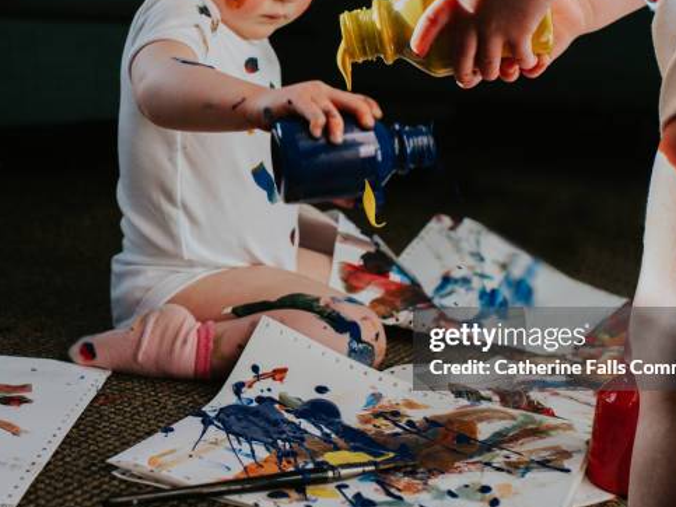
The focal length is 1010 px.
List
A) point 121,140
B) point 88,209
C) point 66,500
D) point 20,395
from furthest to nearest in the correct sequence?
point 88,209 → point 121,140 → point 20,395 → point 66,500

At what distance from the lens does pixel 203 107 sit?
0.70 meters

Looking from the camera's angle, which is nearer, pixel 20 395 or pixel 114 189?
pixel 20 395

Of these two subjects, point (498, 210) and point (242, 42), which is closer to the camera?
point (242, 42)

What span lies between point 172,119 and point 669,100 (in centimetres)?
36

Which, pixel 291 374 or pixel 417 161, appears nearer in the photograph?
pixel 417 161

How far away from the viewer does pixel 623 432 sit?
2.14 ft

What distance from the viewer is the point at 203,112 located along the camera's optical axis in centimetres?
70

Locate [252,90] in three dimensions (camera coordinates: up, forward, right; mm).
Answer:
(111, 687, -58)

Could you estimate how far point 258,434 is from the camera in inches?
27.5

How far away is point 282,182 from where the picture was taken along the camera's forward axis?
0.62 metres

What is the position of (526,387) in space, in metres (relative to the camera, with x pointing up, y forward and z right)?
(-0.11, 0.81, 0.15)

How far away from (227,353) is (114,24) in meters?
0.70

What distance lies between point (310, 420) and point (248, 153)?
0.92ft

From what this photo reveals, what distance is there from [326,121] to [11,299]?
51cm

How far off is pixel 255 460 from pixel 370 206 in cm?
18

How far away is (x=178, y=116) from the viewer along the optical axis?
721mm

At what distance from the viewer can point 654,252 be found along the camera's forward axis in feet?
1.74

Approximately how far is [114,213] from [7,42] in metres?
0.27

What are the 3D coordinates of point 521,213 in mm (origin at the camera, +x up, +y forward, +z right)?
(54, 1369, 249)

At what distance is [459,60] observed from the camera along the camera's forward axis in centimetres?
58

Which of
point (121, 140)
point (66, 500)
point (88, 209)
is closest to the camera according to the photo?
point (66, 500)

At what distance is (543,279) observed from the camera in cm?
104
